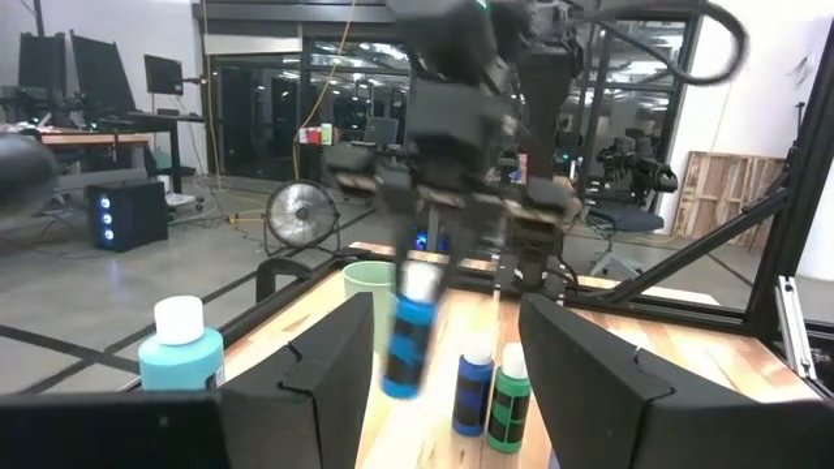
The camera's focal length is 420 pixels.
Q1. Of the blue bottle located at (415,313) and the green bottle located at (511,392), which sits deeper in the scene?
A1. the green bottle

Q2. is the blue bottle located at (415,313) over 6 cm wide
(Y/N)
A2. N

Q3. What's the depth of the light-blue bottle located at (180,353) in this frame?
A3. approx. 26.4 cm

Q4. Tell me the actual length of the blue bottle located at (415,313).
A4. approx. 10.0 cm

